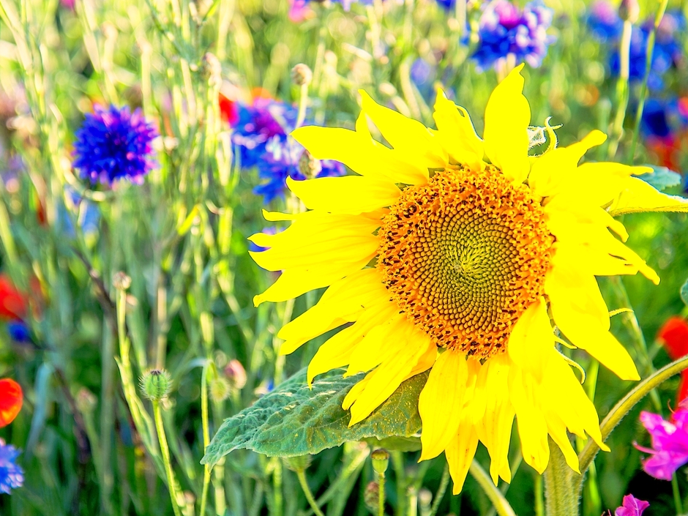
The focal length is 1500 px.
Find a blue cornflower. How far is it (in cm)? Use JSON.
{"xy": [273, 146], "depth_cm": 64.8}
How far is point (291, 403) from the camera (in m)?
0.513
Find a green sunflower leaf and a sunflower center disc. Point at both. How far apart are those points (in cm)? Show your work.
Green sunflower leaf: pixel (319, 419), depth ≈ 50.1 cm
Sunflower center disc: pixel (466, 258), depth ≈ 49.7 cm
Offset in the image plane ≈ 7.2 cm
Depth offset = 50.1 - 49.7 = 0.4 cm
Straight-line distance = √(offset in the image plane² + depth offset²) = √(7.2² + 0.4²) = 7.2 cm
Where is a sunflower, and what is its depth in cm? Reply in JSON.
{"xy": [462, 272], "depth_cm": 49.9}
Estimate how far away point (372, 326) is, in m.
0.516
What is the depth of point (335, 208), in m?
0.504
